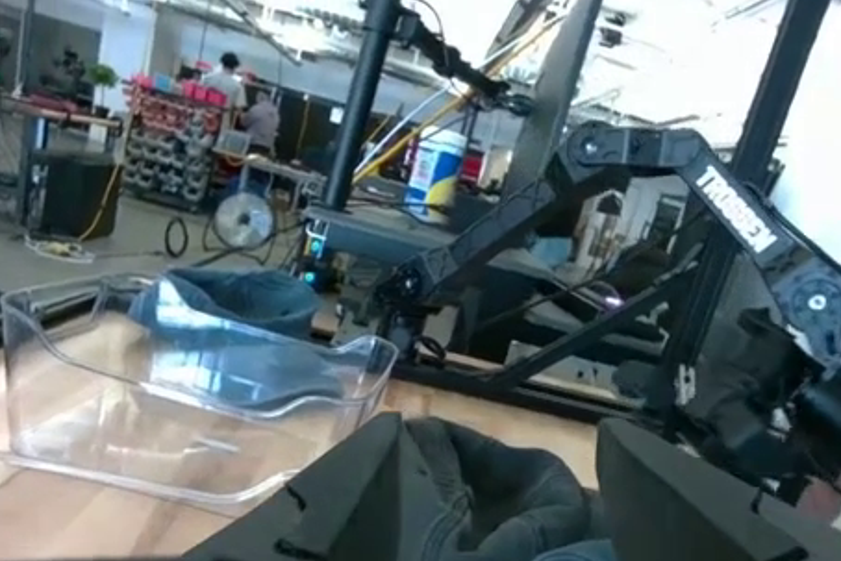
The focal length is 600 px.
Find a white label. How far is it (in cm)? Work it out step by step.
Location: (727, 200)
Edges: (704, 173), (768, 247)
Size in pixels = sqrt((768 - 704)^2 + (247 - 173)^2) = 98 px
Actual size: about 8.7 cm
Distance = focal length * actual size / size in pixels = 600 * 8.7 / 98 = 53.3 cm
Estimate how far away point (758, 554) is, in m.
0.06
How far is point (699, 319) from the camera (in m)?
0.72
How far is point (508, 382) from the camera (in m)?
0.63
